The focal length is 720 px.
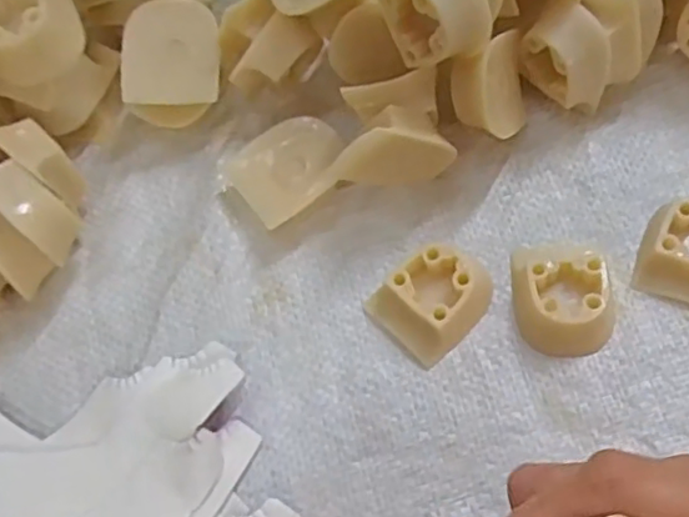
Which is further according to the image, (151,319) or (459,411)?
(151,319)

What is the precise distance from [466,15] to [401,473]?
0.549ft

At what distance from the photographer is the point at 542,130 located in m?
0.311

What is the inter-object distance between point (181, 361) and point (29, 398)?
6.3cm

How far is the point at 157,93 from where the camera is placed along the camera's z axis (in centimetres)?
31.7

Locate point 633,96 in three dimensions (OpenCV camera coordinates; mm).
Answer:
(129, -72, 309)

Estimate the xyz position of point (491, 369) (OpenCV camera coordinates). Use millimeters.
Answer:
(57, 43, 272)

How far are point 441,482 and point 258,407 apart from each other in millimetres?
77

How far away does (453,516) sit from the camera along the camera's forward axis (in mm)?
252

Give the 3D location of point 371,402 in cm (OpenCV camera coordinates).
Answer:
(1.1, 5.6, 27.4)

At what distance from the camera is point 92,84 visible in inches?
13.02

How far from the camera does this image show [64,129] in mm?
334

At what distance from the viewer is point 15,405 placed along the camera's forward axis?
0.299 meters

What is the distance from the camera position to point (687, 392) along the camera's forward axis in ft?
0.837

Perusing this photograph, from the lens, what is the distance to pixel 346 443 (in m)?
0.269

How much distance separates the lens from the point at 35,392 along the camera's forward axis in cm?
30.0

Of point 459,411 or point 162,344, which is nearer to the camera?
point 459,411

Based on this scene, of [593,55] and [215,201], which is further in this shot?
[215,201]

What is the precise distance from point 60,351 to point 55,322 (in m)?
0.013

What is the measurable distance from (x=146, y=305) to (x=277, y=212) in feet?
0.217
